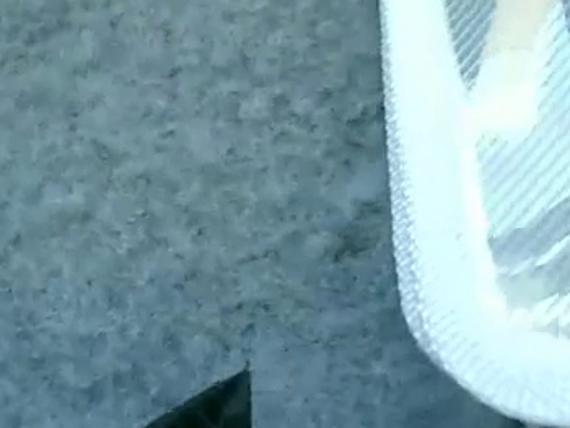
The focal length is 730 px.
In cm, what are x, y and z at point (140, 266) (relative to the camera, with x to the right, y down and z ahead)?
(-3.4, 1.2, 17.2)

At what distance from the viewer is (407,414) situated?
0.149m

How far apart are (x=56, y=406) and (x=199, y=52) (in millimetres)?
92

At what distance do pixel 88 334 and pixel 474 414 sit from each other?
0.088 m

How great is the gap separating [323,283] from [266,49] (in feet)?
0.201

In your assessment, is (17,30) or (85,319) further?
(17,30)

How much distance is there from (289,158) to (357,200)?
19mm

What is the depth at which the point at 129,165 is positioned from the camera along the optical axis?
181 mm

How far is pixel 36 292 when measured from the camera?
0.175 meters

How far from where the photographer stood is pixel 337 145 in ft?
0.564

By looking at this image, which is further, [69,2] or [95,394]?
[69,2]

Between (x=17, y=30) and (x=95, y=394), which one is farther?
(x=17, y=30)

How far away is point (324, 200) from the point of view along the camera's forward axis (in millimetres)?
168

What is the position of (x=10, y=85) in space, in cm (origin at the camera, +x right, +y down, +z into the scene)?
(-7.3, -3.4, 19.9)

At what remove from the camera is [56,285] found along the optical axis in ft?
0.573

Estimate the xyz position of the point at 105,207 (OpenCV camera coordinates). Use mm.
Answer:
(-44, -2, 179)

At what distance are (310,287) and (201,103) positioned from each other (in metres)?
0.055

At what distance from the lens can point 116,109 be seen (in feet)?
0.616

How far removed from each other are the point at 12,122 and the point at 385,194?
3.94 inches

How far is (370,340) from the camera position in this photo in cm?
15.5

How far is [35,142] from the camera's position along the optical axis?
0.625ft
